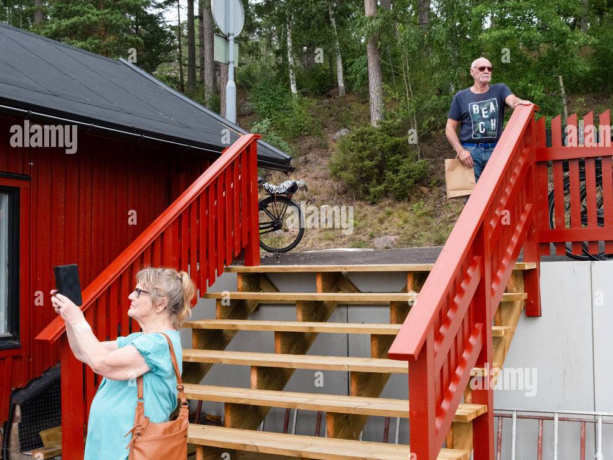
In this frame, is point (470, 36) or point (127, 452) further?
point (470, 36)

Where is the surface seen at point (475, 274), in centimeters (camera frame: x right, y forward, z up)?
(92, 358, -25)

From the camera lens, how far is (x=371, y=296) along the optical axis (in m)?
4.67

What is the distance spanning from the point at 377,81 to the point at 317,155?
2.68 meters

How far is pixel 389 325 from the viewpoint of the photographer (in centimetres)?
445

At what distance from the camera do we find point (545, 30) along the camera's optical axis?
45.0 feet

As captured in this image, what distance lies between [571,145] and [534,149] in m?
0.30

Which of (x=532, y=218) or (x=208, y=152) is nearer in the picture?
(x=532, y=218)

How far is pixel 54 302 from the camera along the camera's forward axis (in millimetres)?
2706

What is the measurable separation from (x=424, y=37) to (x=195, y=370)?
44.7ft

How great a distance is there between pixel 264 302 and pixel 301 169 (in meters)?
13.1

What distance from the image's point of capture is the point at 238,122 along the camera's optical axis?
72.6 ft

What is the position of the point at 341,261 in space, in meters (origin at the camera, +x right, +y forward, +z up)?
(0.36, 6.66, -0.32)

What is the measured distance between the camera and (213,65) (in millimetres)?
24460

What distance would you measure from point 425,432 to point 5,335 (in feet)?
11.7

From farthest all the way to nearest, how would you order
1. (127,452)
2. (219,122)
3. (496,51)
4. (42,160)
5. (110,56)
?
(110,56)
(496,51)
(219,122)
(42,160)
(127,452)

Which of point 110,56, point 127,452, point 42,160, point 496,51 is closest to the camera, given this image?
point 127,452

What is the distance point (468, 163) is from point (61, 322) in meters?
3.42

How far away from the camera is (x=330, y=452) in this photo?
3.48 m

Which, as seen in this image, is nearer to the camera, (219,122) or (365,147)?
(219,122)

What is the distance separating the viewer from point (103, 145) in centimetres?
593

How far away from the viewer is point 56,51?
22.9 feet

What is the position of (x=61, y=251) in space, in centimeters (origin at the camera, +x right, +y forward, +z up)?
(-205, 556, -18)
